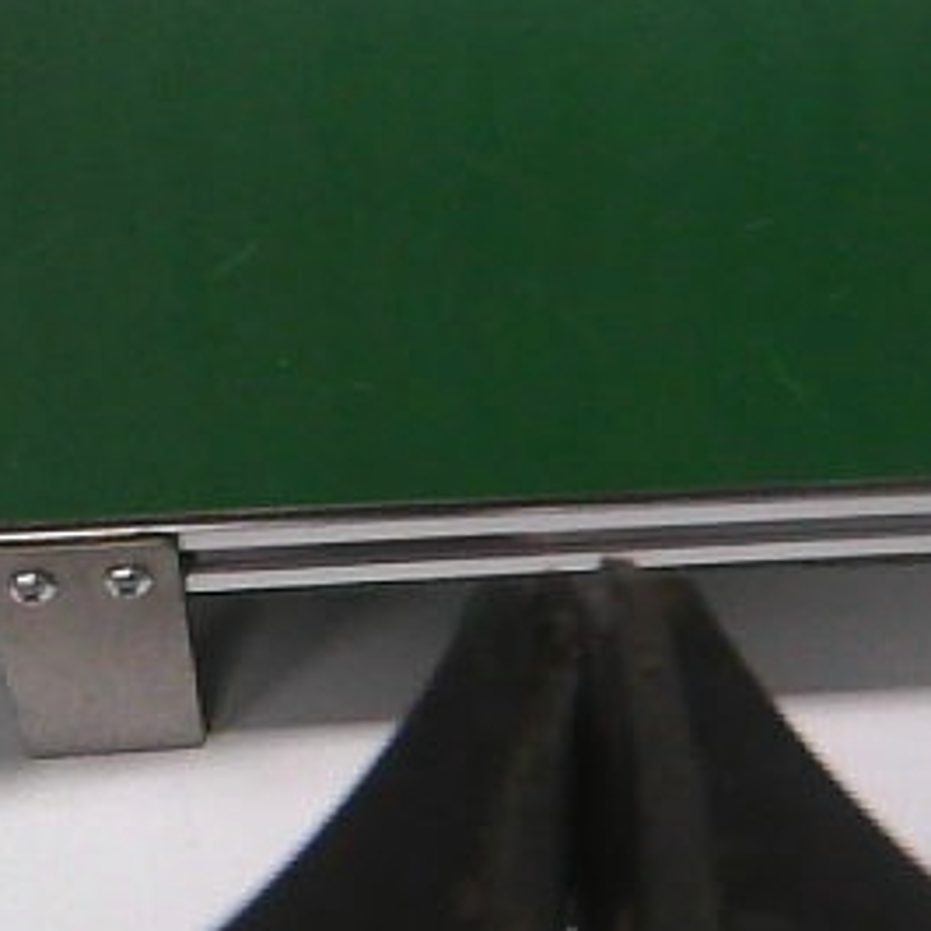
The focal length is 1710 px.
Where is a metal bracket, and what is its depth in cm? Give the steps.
Position in the image: (82, 614)
Opposite edges: (0, 658), (186, 629)
Apparent size = √((186 - 0)² + (658 - 629)²) = 188 px
Actual size ≈ 3.3 cm
Depth = focal length × actual size / apparent size = 1710 × 3.3 / 188 = 30.0 cm
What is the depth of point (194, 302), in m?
0.32
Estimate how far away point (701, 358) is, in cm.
32.3
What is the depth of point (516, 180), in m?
0.35
